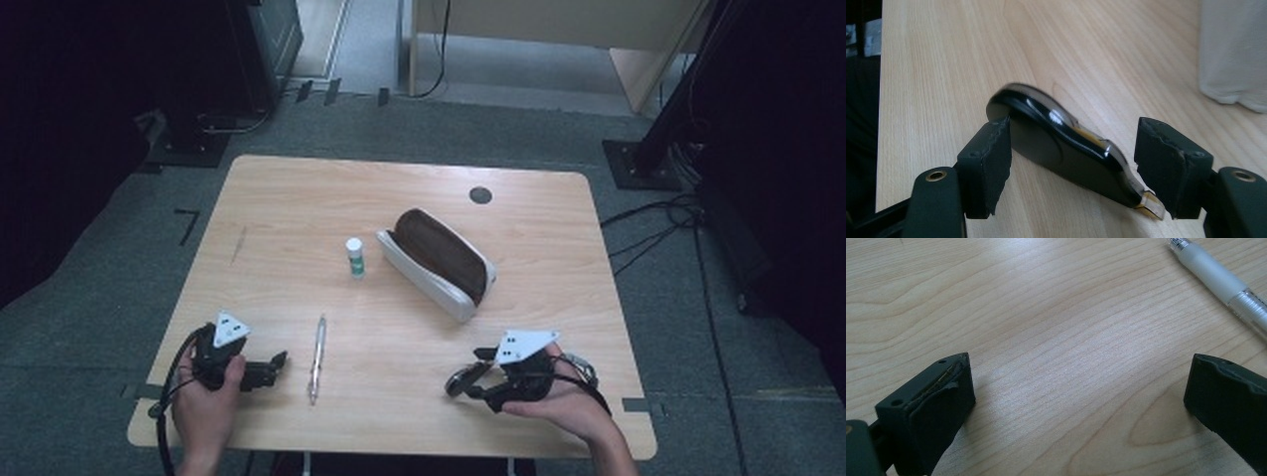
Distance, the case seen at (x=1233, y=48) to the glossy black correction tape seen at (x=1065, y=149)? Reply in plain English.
Close to 10.2 cm.
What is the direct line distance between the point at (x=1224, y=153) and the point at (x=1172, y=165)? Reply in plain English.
Best guess: 7.6 cm.
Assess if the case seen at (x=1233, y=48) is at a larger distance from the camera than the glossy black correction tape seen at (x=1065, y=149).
Yes.
